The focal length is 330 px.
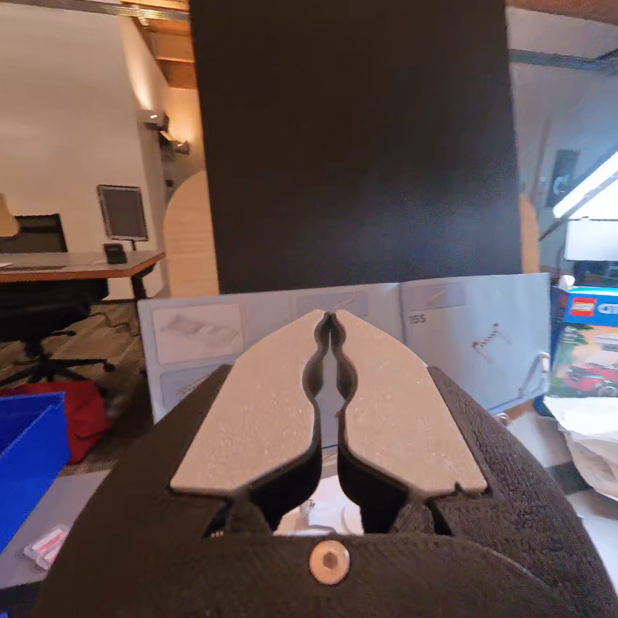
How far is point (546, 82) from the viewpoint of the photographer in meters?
4.151

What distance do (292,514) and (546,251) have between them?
59.1 centimetres

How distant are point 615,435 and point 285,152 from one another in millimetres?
483

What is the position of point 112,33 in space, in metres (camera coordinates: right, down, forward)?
(-1.923, -2.718, 3.712)

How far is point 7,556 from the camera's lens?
0.348 metres

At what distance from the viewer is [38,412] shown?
18.58 inches

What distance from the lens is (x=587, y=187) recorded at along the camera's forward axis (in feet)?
1.576

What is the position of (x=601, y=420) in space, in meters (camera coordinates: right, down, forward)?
(0.424, 0.162, 0.433)

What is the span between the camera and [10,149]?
373.1 cm

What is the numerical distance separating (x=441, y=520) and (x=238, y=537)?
35mm

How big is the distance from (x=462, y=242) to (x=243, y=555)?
301mm

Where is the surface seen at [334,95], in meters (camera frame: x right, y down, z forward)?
(0.022, -0.161, 0.268)

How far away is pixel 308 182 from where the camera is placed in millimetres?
258

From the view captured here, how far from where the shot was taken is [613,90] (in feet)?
14.125

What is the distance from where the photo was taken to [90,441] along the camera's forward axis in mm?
1618

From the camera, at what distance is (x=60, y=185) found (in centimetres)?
386.6

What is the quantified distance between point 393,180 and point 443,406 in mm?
239
